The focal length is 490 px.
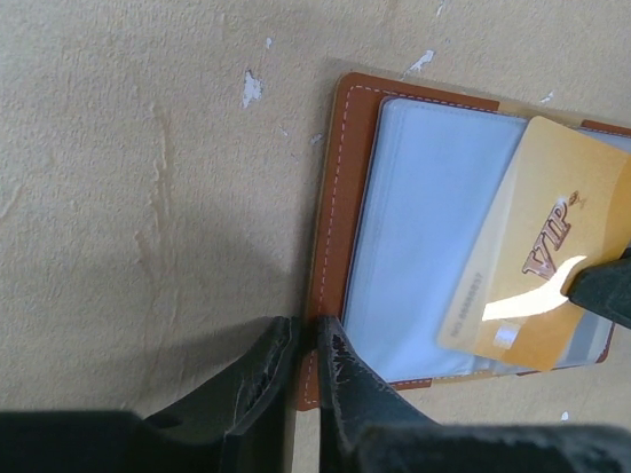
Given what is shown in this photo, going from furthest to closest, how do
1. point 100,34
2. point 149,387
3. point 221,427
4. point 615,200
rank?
point 615,200 > point 149,387 > point 100,34 > point 221,427

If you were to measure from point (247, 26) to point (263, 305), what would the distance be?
76 mm

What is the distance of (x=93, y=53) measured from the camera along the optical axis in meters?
0.11

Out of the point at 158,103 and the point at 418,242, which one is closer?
the point at 158,103

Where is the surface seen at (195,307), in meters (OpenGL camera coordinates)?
(-0.033, -0.020, -0.138)

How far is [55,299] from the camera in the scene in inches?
4.85

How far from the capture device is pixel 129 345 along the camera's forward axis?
0.439 feet

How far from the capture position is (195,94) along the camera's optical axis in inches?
4.86

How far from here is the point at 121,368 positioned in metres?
0.14

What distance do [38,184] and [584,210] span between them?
169 mm

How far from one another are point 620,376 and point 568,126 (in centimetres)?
14.2

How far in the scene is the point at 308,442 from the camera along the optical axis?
0.17 meters

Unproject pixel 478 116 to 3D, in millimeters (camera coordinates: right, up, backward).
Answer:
(50, 37, -150)

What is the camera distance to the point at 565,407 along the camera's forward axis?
0.752 feet

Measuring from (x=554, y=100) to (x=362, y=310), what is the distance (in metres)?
0.10

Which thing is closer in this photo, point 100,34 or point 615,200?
point 100,34

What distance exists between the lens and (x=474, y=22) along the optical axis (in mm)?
150

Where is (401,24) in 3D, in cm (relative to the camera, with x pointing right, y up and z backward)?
(2.5, 6.1, -14.1)

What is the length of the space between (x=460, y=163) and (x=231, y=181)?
0.232 ft

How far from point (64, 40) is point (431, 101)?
0.317 feet

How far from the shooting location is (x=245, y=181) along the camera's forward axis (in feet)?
0.44

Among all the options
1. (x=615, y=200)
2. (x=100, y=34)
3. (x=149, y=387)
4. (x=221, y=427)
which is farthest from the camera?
(x=615, y=200)
